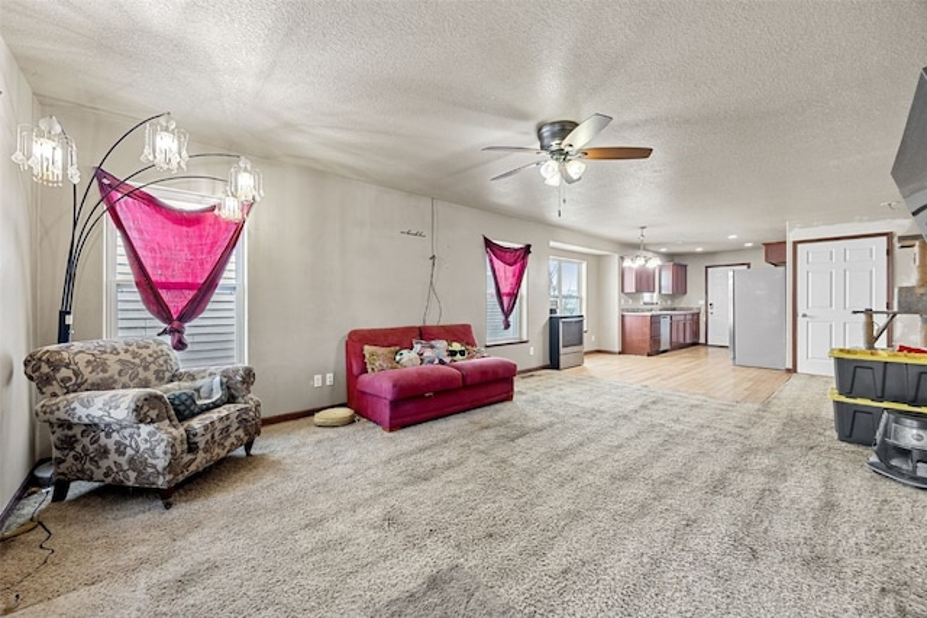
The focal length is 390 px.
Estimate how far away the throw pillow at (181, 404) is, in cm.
247.1
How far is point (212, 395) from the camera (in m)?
2.719
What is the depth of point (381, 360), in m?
3.967
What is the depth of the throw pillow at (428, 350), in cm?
425.0
